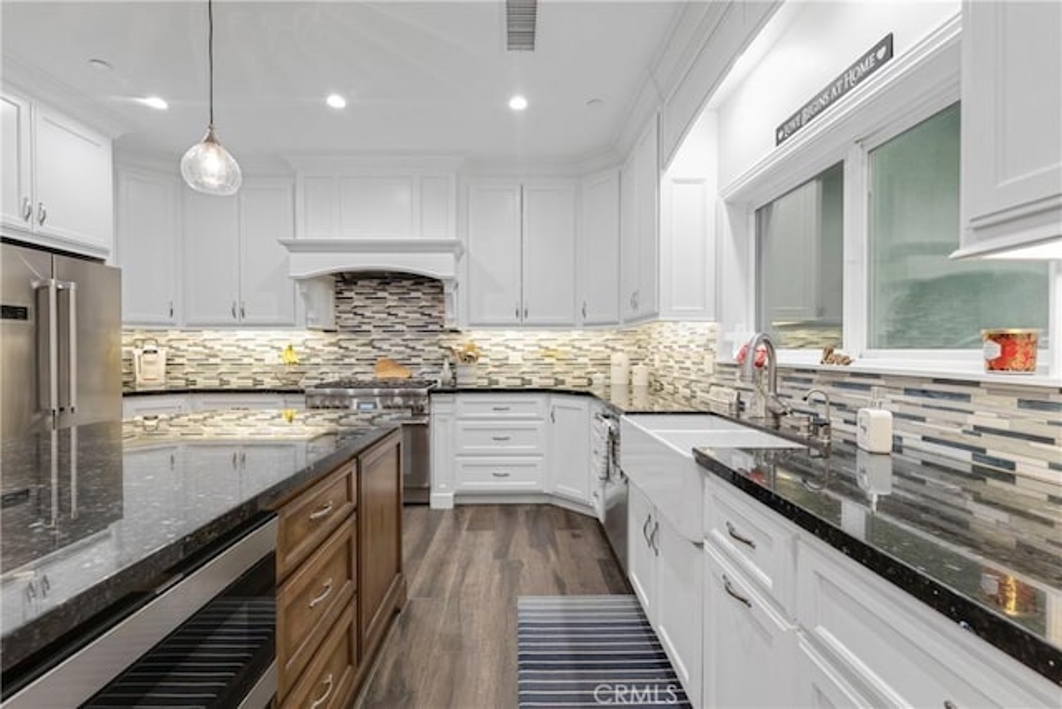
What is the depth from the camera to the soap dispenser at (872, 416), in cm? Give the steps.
Edge pixels: (874, 386), (874, 453)
True size across the view ≈ 18.6 cm
Apparent size = 453 − 386 = 67 px
Focal length ≈ 510 px
Depth = focal length × true size / apparent size = 510 × 18.6 / 67 = 141.6 cm
